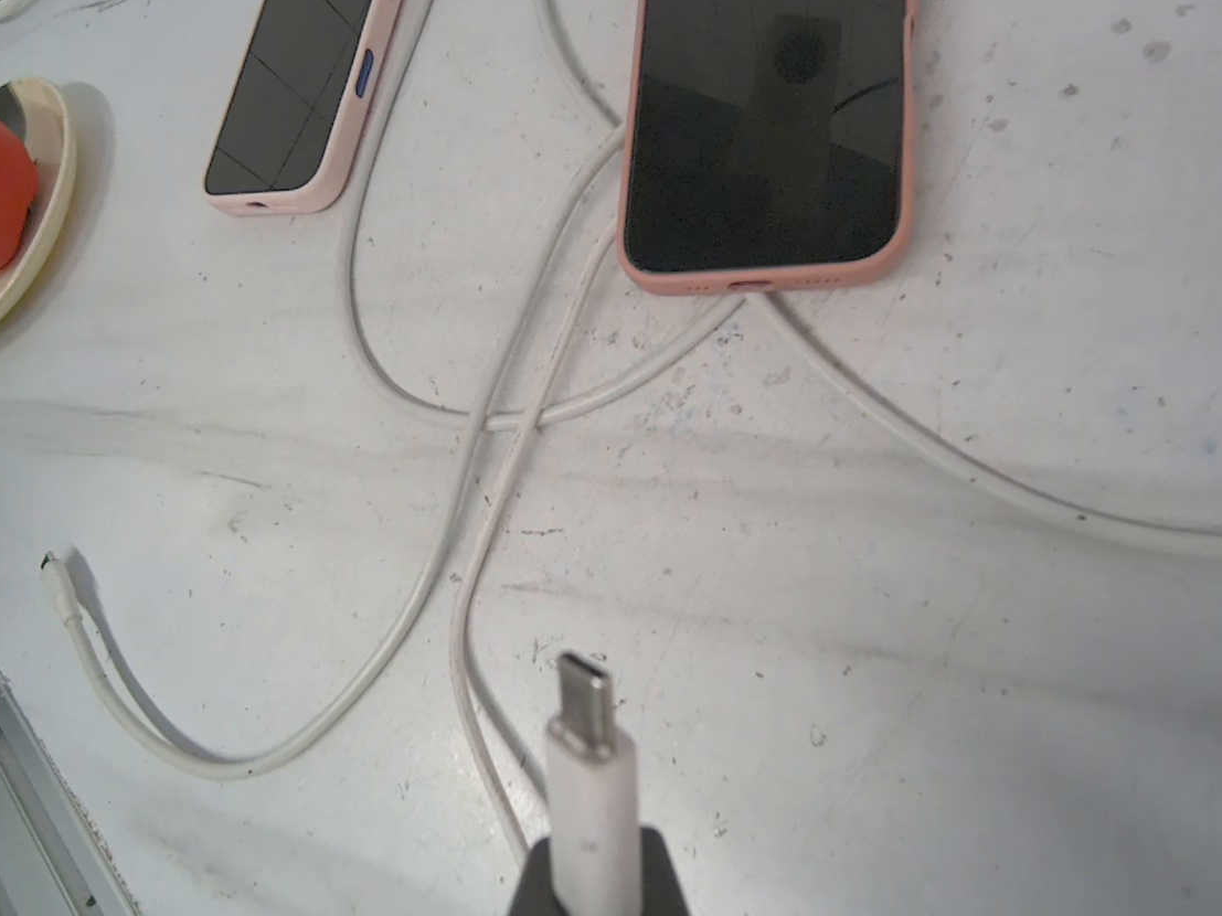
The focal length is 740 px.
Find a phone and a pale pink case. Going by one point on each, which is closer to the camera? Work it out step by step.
Phone: pixel (768, 119), depth ≈ 19.9 cm
Pale pink case: pixel (311, 196), depth ≈ 28.4 cm
Compare the depths: 19.9 < 28.4
Closer to the camera: phone
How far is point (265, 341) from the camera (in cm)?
28.4
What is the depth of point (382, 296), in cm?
26.4
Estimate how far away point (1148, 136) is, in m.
0.171
